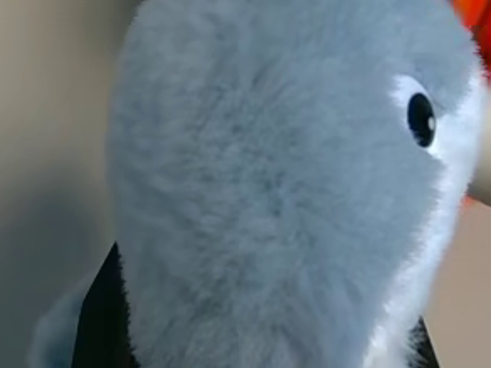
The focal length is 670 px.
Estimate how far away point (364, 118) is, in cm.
6.9
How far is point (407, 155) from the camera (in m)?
0.069
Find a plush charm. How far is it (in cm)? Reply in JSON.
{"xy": [310, 121], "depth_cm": 6.8}
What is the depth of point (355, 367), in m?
0.068
